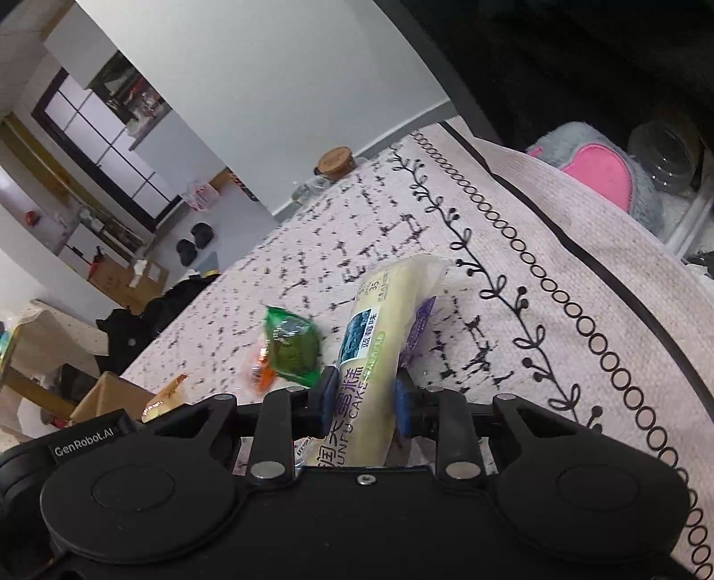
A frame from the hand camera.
Question: Going by depth from the camera, is the orange packet at (261, 373) the nearer one relative to the spot at pixel (197, 86)? Return a boolean.
Answer: True

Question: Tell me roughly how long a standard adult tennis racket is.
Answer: About 69 cm (27 inches)

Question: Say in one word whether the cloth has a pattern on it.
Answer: Yes

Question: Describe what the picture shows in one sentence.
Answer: A black gripper holds a long pale packaged snack above a white cloth with black patterns, with other colourful packets nearby and a room with a paned door in the background.

Question: Tell me if the point at (379, 348) is beyond 5.4 cm from the camera. Return a boolean.
Answer: True

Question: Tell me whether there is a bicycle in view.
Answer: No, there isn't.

